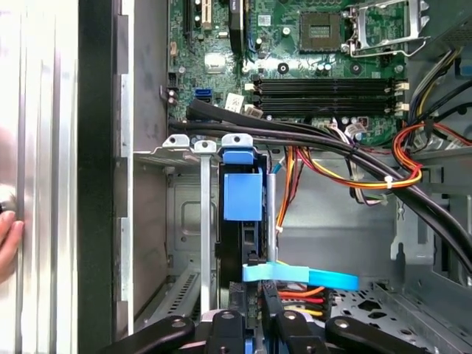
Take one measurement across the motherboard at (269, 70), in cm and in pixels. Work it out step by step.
Physical span: about 24.5 cm
Opposite edges: (168, 68), (405, 73)
Span in the image = sqrt((405 - 168)^2 + (73 - 68)^2) = 237 px
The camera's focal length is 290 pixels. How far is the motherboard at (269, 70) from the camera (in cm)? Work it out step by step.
Depth = focal length * physical span / span in the image = 290 * 24.5 / 237 = 30.0 cm
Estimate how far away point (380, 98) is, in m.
0.29
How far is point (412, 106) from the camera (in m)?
0.29
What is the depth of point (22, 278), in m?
0.33
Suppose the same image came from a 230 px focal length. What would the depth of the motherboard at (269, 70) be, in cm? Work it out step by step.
Depth = focal length * physical span / span in the image = 230 * 24.5 / 237 = 23.8 cm
